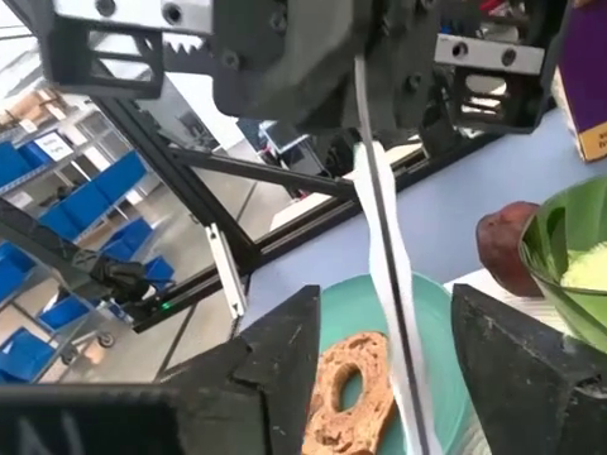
Is the gap between the fingertips and the brown pastry at (344,431) smaller than 0.1 meters? (Y/N)
N.
